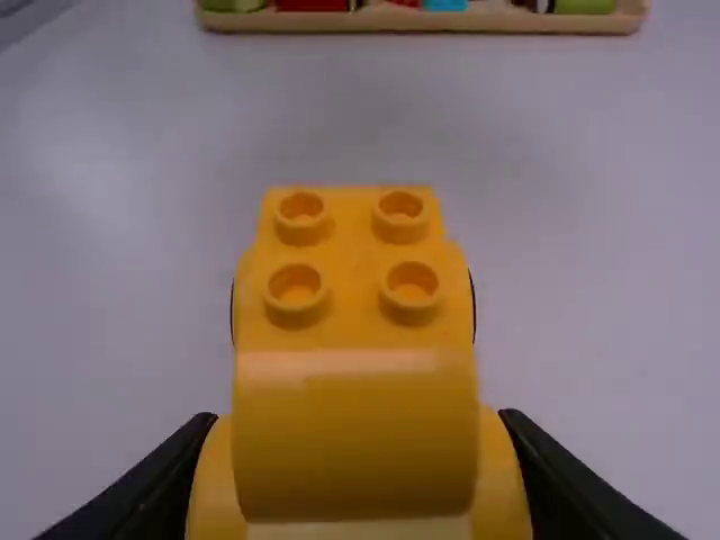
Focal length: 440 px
Query: Shift needed to aim at the rectangular tray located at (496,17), excluding any forward motion?
Result: Right 11 cm / up 11 cm
Query: From the tips of the fingers, how far forward along the approach axis is the rectangular tray?
Result: 34 cm
